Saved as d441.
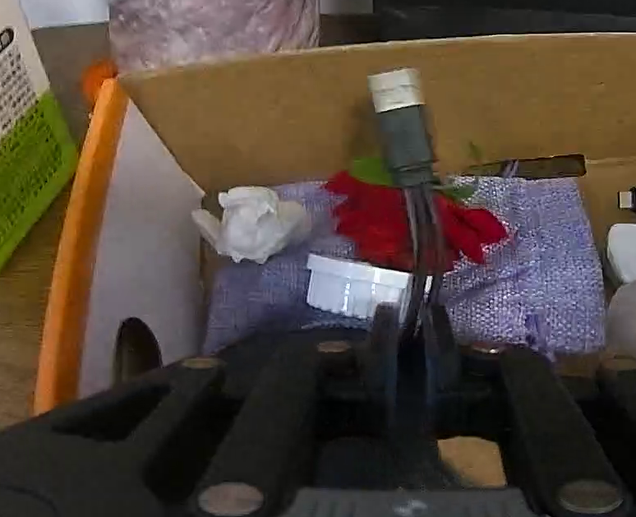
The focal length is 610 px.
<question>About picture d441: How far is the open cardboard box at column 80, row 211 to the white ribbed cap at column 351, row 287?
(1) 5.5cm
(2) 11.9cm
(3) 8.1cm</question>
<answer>3</answer>
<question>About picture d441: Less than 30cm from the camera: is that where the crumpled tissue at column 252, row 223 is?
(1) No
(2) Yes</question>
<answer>2</answer>
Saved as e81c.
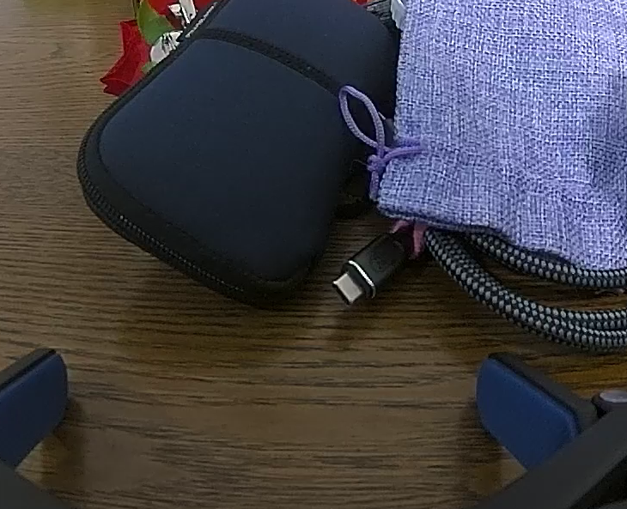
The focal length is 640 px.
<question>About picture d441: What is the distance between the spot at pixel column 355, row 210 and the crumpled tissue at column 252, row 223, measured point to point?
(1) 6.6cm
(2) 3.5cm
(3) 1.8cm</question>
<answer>2</answer>
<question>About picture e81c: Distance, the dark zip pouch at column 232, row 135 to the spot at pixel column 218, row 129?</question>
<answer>0.4cm</answer>
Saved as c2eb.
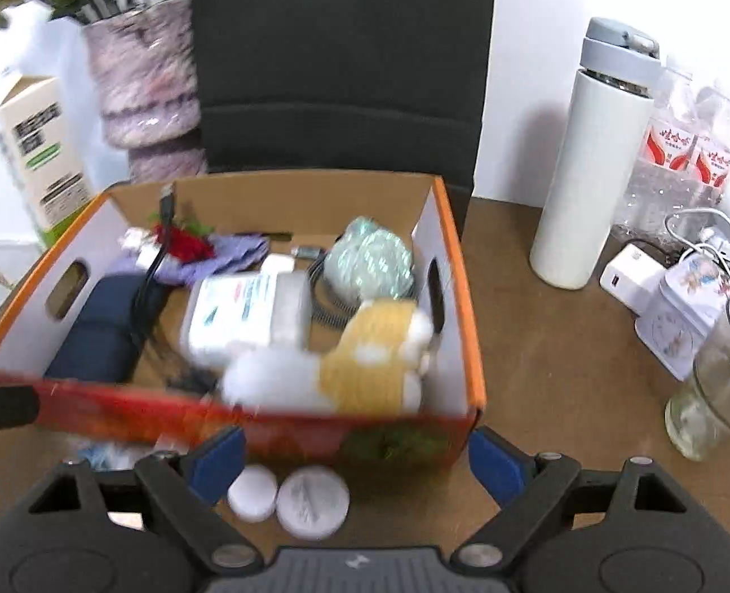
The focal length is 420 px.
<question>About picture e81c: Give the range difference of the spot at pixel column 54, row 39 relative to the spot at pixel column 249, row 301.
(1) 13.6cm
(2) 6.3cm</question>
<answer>1</answer>
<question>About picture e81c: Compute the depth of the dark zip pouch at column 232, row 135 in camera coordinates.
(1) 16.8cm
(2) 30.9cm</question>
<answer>1</answer>
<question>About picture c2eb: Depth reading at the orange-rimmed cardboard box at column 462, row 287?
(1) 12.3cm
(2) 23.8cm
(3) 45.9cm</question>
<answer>2</answer>
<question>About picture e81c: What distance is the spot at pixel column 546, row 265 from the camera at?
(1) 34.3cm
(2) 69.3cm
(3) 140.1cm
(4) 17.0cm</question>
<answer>4</answer>
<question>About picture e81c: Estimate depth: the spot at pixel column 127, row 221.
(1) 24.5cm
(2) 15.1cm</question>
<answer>2</answer>
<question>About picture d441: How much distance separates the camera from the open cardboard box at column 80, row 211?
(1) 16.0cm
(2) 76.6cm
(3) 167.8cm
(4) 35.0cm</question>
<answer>1</answer>
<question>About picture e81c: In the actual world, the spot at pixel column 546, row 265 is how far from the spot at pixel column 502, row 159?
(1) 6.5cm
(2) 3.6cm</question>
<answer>2</answer>
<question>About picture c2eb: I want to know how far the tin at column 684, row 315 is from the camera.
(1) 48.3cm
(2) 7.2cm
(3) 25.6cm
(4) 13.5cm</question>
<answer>3</answer>
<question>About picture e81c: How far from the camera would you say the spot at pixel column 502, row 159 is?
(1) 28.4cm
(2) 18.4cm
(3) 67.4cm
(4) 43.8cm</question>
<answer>2</answer>
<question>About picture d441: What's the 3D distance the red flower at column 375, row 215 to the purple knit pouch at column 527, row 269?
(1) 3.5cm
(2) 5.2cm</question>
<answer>2</answer>
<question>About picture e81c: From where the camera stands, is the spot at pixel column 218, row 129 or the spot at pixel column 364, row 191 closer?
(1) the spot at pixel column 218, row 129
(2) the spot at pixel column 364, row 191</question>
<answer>1</answer>
